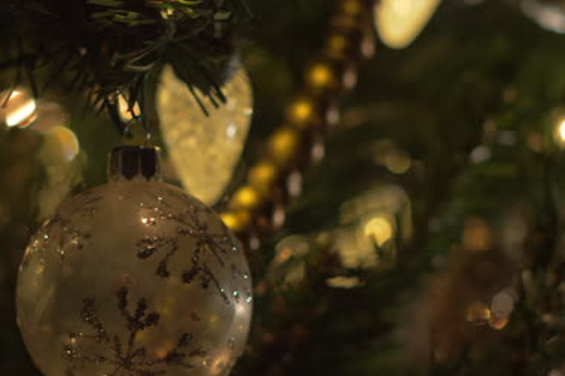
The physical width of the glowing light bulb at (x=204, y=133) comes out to 0.027 meters.
